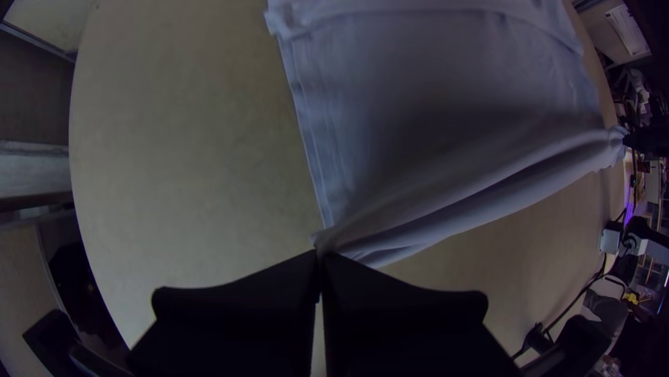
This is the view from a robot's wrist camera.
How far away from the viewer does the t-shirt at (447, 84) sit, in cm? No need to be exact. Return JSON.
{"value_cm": 19}
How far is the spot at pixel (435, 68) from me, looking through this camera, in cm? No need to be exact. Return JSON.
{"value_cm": 19}
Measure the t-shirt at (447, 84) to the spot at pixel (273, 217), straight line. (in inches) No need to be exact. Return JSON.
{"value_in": 8}
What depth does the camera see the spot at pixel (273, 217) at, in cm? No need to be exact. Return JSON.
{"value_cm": 20}
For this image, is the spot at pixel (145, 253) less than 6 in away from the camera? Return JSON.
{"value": false}
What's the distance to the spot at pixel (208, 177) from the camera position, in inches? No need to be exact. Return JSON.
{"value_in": 8}
